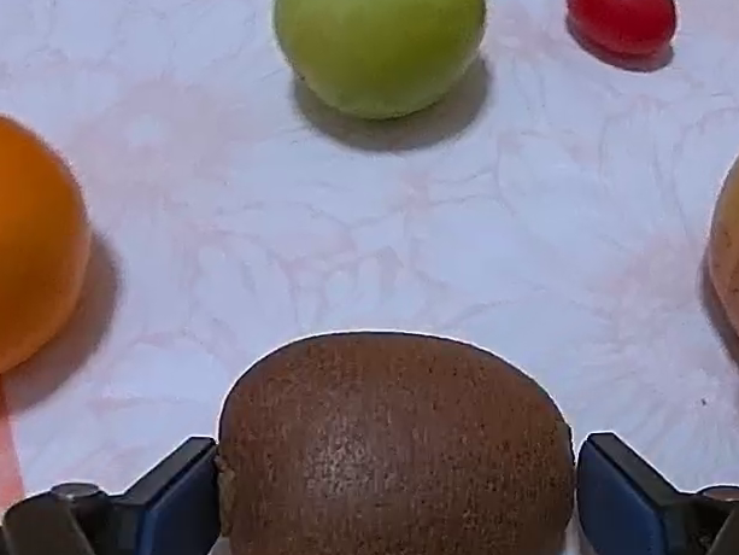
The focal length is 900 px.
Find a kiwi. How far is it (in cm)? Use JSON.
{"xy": [399, 479], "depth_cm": 13.2}
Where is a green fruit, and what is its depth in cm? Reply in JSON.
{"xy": [379, 6], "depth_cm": 20.5}
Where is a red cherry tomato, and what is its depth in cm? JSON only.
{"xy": [620, 6], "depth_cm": 24.3}
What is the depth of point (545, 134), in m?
0.235
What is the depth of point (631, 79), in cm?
25.0
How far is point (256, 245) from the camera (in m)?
0.211
